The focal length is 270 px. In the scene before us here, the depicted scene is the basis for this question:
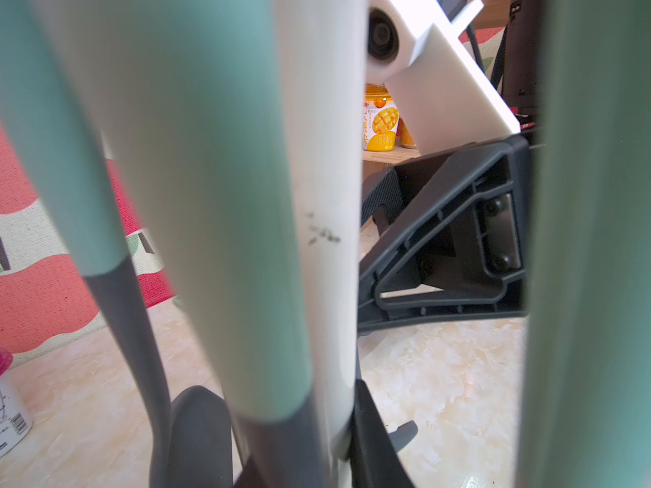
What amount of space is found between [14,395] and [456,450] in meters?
0.494

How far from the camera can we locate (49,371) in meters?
0.388

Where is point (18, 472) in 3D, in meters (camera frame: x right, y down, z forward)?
(-0.325, 0.227, 0.289)

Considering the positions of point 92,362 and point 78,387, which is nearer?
point 78,387

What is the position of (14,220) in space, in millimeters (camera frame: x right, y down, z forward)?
(-426, -30, 369)

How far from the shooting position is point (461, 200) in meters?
0.095

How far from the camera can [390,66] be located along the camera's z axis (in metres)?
0.097

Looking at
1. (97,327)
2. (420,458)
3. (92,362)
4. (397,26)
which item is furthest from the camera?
(97,327)

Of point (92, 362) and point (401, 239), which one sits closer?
point (401, 239)

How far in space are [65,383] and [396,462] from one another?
19.87 inches

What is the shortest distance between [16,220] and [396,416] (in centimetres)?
55.8

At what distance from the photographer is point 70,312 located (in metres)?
0.442

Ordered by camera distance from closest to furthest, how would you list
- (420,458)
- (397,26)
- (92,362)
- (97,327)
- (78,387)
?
(397,26) → (420,458) → (78,387) → (92,362) → (97,327)

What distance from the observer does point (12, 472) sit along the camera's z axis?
0.289m

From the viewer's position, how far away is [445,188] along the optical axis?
0.093 m

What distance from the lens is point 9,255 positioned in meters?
0.376

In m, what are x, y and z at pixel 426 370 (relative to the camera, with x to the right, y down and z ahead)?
(0.139, 0.163, 0.380)

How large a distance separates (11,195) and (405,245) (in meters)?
0.524

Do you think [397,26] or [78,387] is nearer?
[397,26]

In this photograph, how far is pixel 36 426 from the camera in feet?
1.076

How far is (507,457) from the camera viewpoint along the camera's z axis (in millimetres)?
293

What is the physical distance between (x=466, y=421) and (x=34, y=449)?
49.2 centimetres

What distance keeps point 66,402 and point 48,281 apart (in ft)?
0.576
